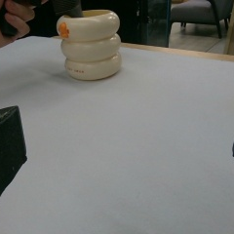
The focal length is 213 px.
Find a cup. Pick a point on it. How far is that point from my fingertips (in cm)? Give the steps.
Where the fingertips would meet: pixel (130, 129), depth ~ 11.2 cm
Cup: pixel (90, 44), depth ~ 32.6 cm
Ahead = object depth - fingertip depth = 32.6 - 11.2 = 21.4 cm
Right of the fingertips ~ -4.5 cm
Down from the fingertips ~ -11.8 cm
Distance = sqrt(ahead**2 + right**2 + down**2) = sqrt(21.4**2 + (-4.5)**2 + (-11.8)**2) = 24.8 cm
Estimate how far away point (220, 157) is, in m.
0.19
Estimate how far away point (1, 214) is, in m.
0.16
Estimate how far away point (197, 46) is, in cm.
281.4
